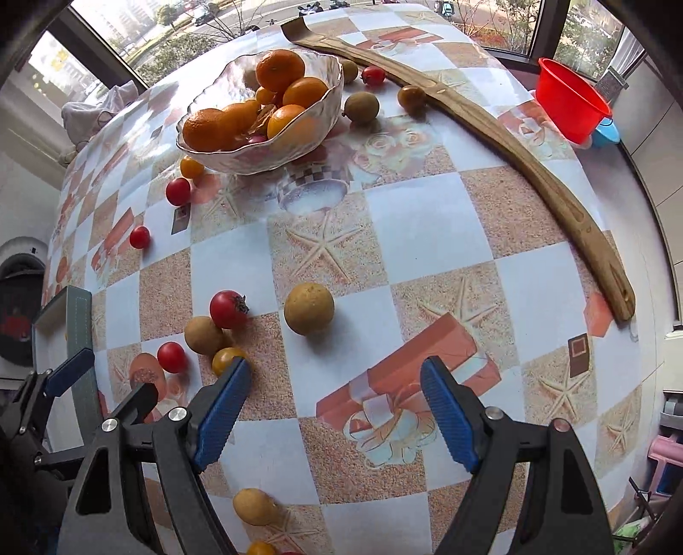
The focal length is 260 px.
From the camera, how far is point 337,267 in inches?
5.93

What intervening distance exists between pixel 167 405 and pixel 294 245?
154 mm

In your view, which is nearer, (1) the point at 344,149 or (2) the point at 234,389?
(2) the point at 234,389

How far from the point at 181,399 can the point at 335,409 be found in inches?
4.47

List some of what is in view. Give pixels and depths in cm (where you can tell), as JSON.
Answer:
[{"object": "long wooden strip", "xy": [529, 171], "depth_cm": 12.7}, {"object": "red basin", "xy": [570, 100]}, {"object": "tan fruit", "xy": [308, 308], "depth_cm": 12.6}, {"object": "yellow tomato", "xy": [226, 357]}]

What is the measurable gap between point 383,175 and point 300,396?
0.476ft

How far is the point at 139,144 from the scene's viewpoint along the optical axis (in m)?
0.234

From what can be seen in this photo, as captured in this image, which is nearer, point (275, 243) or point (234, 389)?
point (234, 389)

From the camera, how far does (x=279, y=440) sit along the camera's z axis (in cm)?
13.7

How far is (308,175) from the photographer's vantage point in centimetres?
16.7

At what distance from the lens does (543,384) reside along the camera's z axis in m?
0.113

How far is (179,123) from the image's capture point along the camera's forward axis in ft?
0.469

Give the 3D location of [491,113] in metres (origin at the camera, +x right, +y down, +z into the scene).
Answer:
(0.127, -0.145, 0.149)

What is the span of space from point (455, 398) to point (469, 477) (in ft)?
0.288

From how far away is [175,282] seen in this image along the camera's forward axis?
0.173 metres

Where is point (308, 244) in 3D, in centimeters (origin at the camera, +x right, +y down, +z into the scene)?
(-1.6, -2.9, 15.7)

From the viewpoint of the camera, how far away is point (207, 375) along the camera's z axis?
6.07 inches
